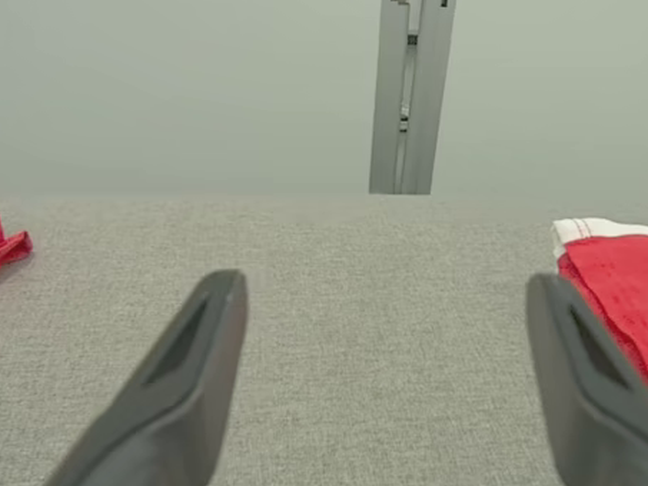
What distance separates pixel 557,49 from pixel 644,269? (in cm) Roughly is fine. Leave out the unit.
53
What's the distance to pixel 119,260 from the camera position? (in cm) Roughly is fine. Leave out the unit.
41
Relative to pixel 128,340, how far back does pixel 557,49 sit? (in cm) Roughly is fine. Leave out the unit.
45
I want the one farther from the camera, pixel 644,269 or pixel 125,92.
pixel 125,92
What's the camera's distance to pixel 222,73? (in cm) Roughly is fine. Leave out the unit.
78
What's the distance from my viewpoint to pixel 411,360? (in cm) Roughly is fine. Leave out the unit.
33
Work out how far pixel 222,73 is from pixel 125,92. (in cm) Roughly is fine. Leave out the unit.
11
